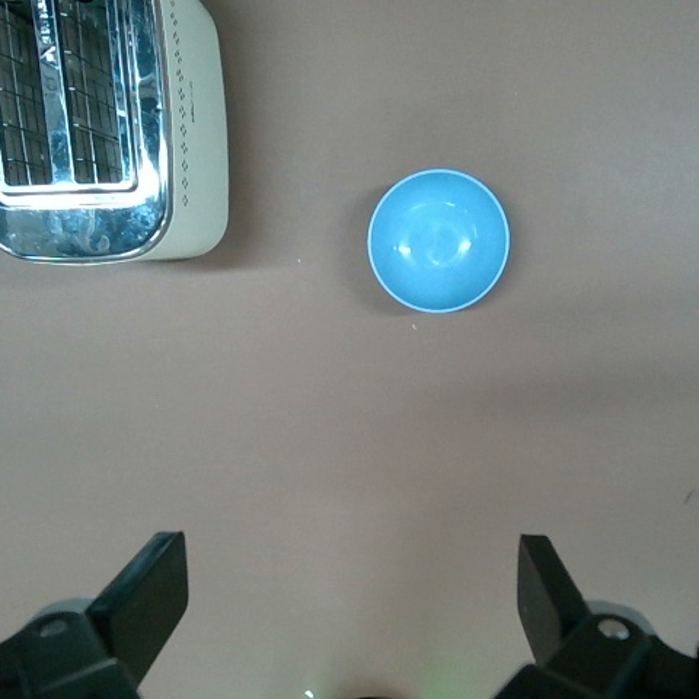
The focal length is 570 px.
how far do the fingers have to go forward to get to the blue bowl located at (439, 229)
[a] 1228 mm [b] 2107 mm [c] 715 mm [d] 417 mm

[d]

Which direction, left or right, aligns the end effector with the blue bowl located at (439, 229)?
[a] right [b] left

[a]

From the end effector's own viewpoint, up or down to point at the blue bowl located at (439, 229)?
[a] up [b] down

[a]

